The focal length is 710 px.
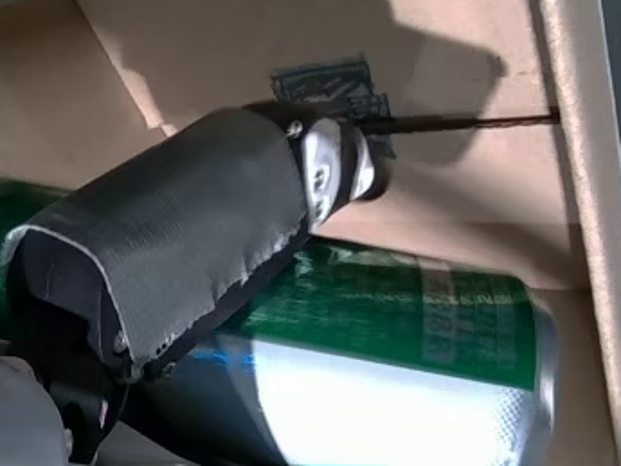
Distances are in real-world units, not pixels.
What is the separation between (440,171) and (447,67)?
4.7 centimetres

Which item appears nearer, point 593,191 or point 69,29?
point 593,191

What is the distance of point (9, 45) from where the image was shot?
23.6cm

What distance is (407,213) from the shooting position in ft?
0.979

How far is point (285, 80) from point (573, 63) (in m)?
0.148

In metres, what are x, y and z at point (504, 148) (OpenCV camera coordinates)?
(0.067, -0.029, 0.259)

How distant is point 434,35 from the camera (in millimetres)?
234

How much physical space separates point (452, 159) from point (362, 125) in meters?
0.035

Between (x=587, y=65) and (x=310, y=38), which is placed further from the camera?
(x=310, y=38)

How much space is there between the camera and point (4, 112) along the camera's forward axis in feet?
0.758

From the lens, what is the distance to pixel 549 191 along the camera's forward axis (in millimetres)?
267

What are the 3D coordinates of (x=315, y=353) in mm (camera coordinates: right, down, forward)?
(1, 22, 128)

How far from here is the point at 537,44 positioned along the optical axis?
227 millimetres

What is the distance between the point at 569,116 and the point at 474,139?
0.122 meters

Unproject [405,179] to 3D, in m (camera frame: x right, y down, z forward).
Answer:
(0.036, -0.021, 0.285)

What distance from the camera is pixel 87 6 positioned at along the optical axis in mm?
267

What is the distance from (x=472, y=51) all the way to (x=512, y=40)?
0.040 feet

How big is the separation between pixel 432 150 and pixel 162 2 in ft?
0.370

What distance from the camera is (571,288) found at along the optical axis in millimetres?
300

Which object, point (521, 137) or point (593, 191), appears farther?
point (521, 137)

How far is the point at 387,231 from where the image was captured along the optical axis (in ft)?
1.021
